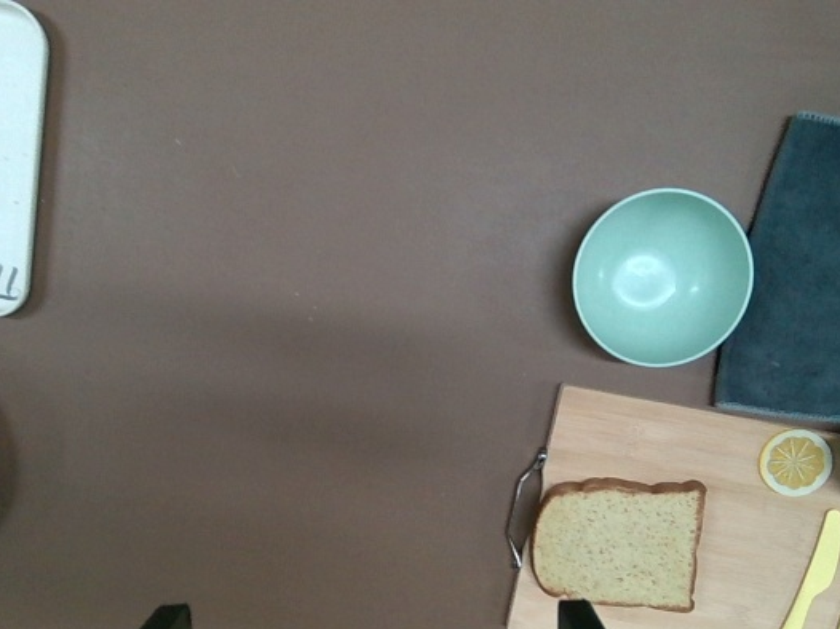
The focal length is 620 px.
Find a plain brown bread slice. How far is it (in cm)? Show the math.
Location: (615, 541)
Edges: (534, 532), (696, 547)
Size in pixels = √((696 - 534)² + (547 - 532)²) = 163 px
Physical size ≈ 13.9 cm
Depth = focal length · physical size / size in pixels = 620 · 13.9 / 163 = 52.9 cm
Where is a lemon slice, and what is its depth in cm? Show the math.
Location: (796, 462)
Edges: (759, 462), (831, 462)
Size in pixels = 831 - 759 = 72 px
Physical size ≈ 5.8 cm
Depth = focal length · physical size / size in pixels = 620 · 5.8 / 72 = 49.9 cm
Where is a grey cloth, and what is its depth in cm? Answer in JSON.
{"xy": [836, 222], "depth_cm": 49.1}
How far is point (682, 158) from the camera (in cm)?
49.6
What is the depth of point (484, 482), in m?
0.56
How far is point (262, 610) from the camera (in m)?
0.59
